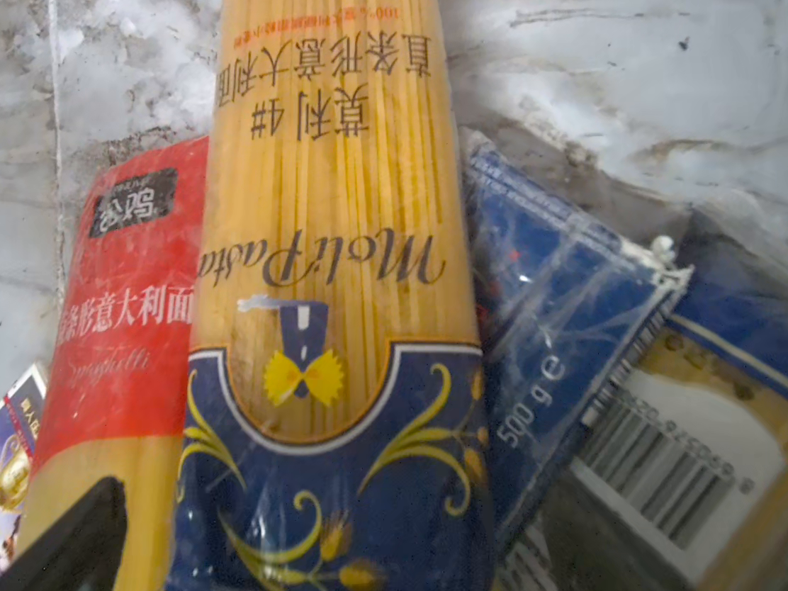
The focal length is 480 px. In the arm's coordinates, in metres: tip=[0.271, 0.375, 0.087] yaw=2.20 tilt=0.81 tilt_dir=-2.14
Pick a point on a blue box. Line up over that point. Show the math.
Blue box: at (564, 307)
Going straight down, the gripper lands at: (343, 493)
Error right in the image: about 0.049 m
Error up in the image: about 0.037 m
Image right, in the arm's axes = (cos(yaw), sin(yaw)) = (cos(2.20), sin(2.20)) = (-0.589, 0.808)
Image up, in the arm's axes = (-sin(yaw), cos(yaw)) = (-0.808, -0.589)
Move = error right * image right + error up * image up = 0.049 * (-0.589, 0.808) + 0.037 * (-0.808, -0.589) = (-0.059, 0.018) m
Target = tip + move = (0.271, 0.375) + (-0.059, 0.018) = (0.212, 0.393) m
Length of the move = sqrt((-0.059)^2 + 0.018^2) = 0.062 m
Lined up already (within 0.02 m)? 0.062 >= 0.02, so no
